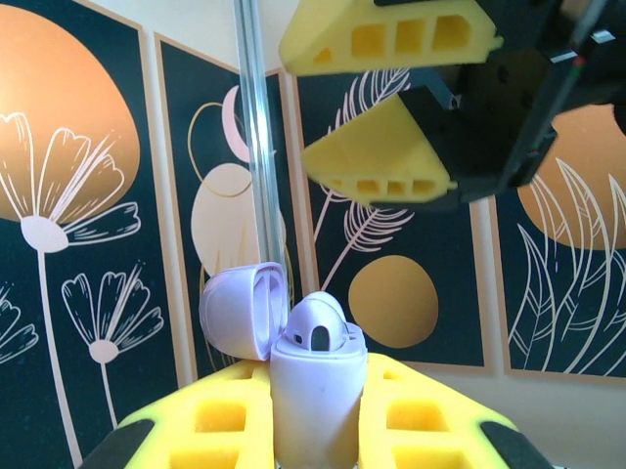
Q1. Along the viewing direction, how far away is the upright lilac charging case near column 315, row 402?
A1. about 7.2 cm

Q2. I'd like the distance from the camera to point column 177, row 421.
A2. about 6.3 cm

Q3. Pick the farther one: point column 334, row 347 or point column 518, row 315.
A3. point column 518, row 315

